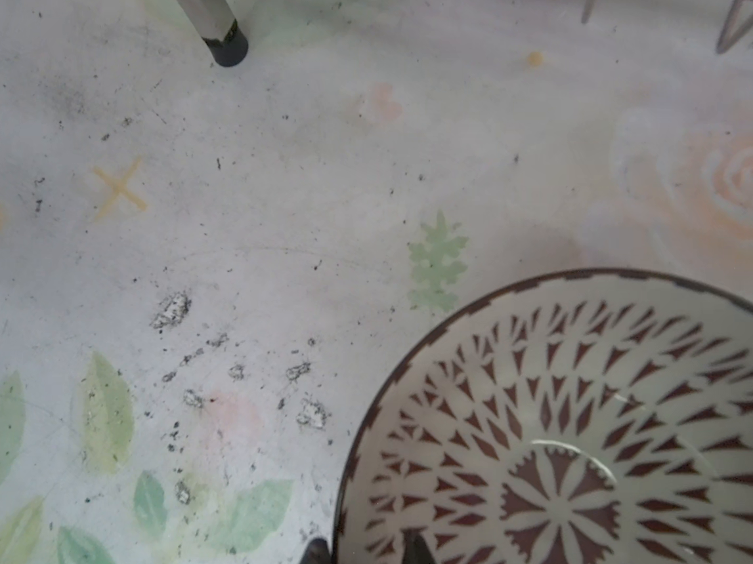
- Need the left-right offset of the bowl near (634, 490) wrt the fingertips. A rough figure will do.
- Right 78 mm
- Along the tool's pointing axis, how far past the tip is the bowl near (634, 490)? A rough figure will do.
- 28 mm
